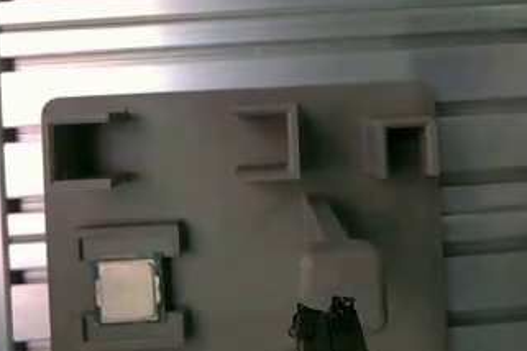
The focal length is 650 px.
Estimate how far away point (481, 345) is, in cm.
36.6
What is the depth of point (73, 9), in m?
0.370
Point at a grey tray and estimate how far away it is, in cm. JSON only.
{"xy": [209, 205], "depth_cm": 36.0}
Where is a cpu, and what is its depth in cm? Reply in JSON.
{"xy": [128, 289], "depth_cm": 34.4}
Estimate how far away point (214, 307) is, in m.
0.358
